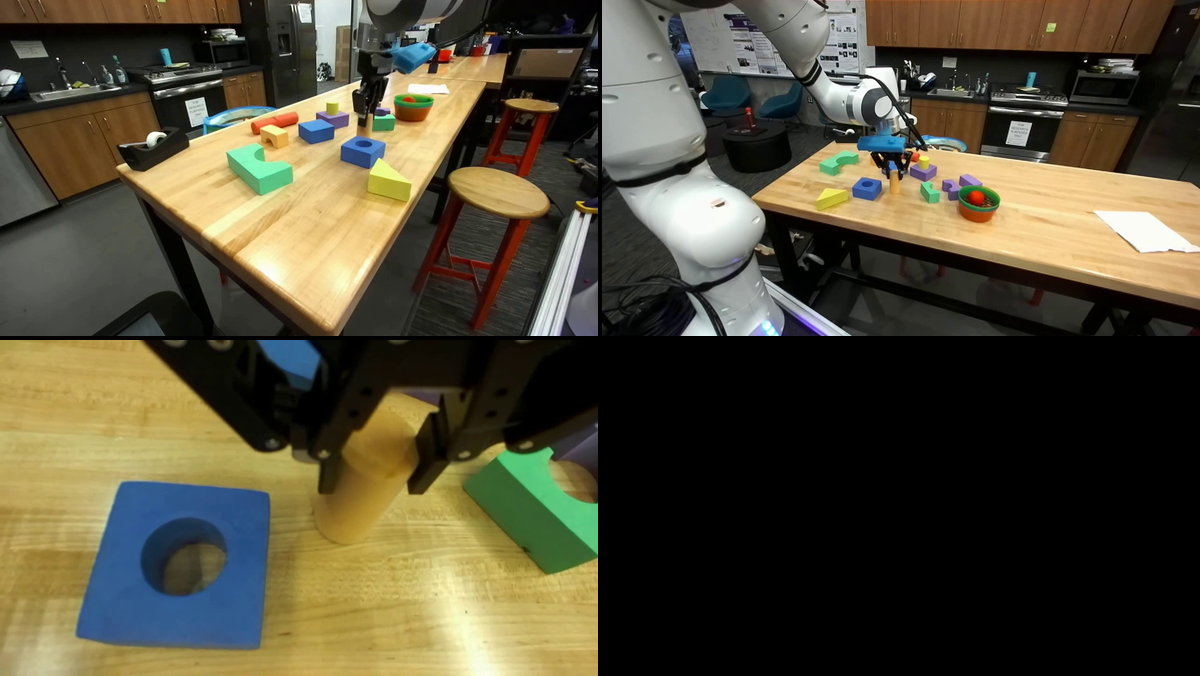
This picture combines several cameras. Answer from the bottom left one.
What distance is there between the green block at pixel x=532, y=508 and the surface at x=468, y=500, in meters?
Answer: 0.041 meters.
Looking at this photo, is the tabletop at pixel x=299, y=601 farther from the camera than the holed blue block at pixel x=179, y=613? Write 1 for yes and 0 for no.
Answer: 1
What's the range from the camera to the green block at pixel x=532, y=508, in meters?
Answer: 0.206 meters.
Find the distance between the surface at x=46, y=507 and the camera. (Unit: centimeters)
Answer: 19.9 centimeters.
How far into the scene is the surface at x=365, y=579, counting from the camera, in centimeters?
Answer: 20.2 centimeters.
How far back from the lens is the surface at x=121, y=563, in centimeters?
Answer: 15.1 centimeters.
